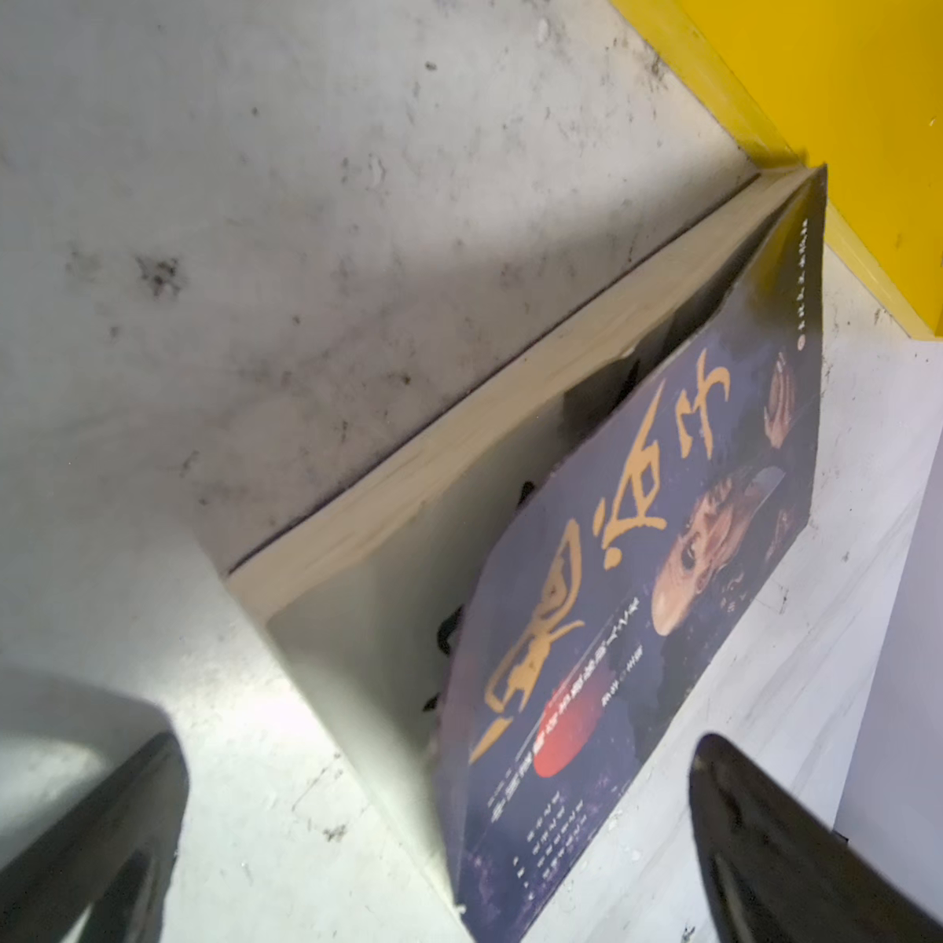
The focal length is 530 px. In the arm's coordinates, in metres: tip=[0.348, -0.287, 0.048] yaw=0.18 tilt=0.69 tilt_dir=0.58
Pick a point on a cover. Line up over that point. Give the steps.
Cover: at (640, 588)
Spot straight below the gripper: (351, 683)
Error right in the picture: about 0.084 m
Error up in the picture: about 0.004 m
Picture right, in the arm's axes = (cos(yaw), sin(yaw)) = (cos(0.18), sin(0.18)) = (0.984, 0.179)
Picture up, in the arm's axes = (-sin(yaw), cos(yaw)) = (-0.179, 0.984)
Move = error right * picture right + error up * picture up = 0.084 * (0.984, 0.179) + 0.004 * (-0.179, 0.984) = (0.082, 0.019) m
Target = tip + move = (0.348, -0.287) + (0.082, 0.019) = (0.430, -0.268) m
Length of the move = sqrt(0.082^2 + 0.019^2) = 0.084 m
Lined up already (within 0.02 m)? 0.084 >= 0.02, so no
